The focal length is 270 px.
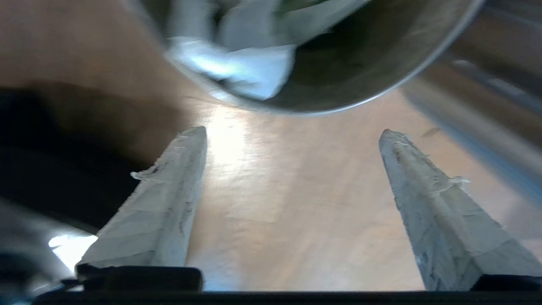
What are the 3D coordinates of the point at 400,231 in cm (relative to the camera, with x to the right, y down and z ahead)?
(39.4, 23.6, 83.1)

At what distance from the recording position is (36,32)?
1.302ft

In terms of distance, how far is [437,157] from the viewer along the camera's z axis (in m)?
0.653

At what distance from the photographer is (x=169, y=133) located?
1.736 ft

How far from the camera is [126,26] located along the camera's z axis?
15.96 inches

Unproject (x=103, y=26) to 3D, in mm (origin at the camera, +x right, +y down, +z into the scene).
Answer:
(-249, -189, 401)

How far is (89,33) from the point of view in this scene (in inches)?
15.92

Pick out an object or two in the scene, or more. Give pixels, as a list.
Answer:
- bag (250, 72)

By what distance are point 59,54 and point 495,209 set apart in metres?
1.123

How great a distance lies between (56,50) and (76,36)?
1.64 inches

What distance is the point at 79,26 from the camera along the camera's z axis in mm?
398

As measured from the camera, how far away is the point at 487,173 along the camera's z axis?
2.353 feet

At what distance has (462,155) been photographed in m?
0.666
